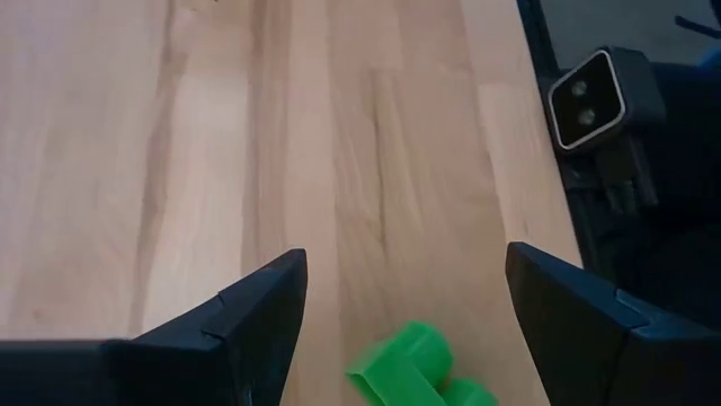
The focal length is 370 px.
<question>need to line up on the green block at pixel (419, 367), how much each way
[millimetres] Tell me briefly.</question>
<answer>I'd say 11 millimeters right and 51 millimeters down.</answer>
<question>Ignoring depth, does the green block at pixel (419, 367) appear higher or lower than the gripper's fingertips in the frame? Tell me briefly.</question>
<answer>The green block at pixel (419, 367) is lower in the frame.</answer>
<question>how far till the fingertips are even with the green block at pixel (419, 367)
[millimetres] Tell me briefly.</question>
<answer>About 14 millimeters.</answer>
